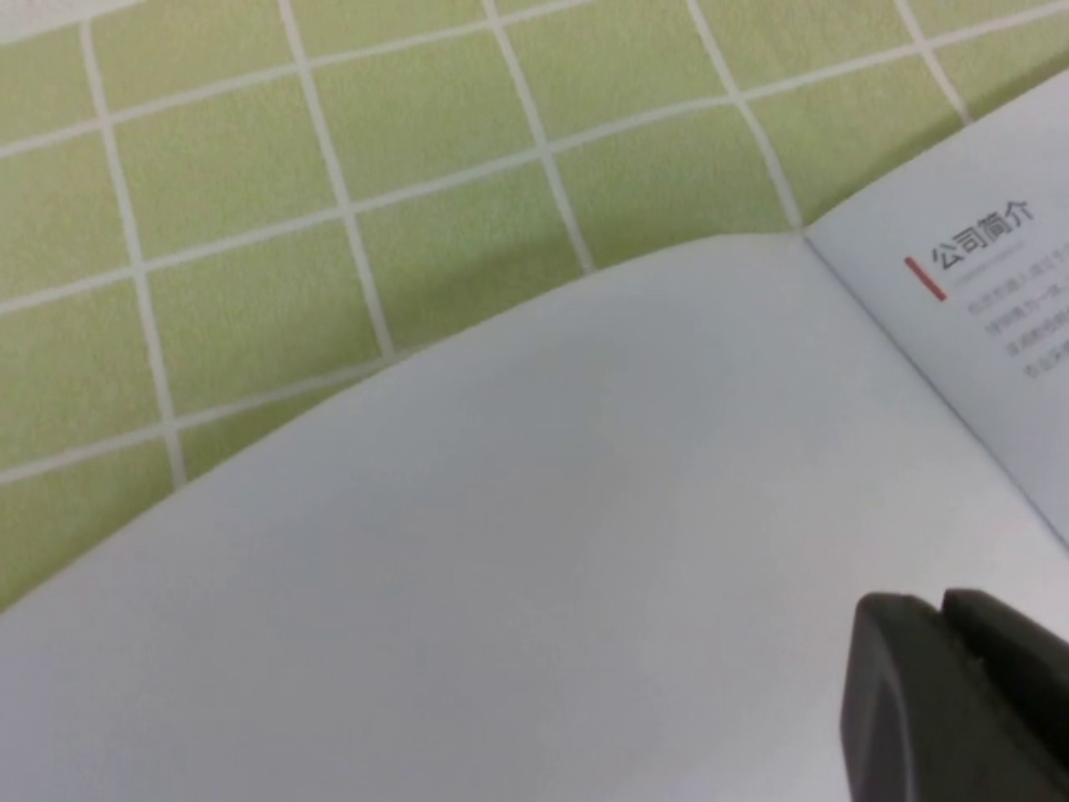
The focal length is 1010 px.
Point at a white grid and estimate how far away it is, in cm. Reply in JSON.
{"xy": [169, 426], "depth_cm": 25.4}
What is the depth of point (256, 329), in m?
0.265
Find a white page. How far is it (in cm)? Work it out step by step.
Pixel: (558, 563)
Edges: (142, 519), (1036, 519)
Span in the image = 1036 - 142 = 894 px
Physical span ≈ 20.9 cm
Distance from the camera = focal length × physical span / span in the image = 1010 × 20.9 / 894 = 23.6 cm
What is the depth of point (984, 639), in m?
0.097
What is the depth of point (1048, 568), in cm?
22.9
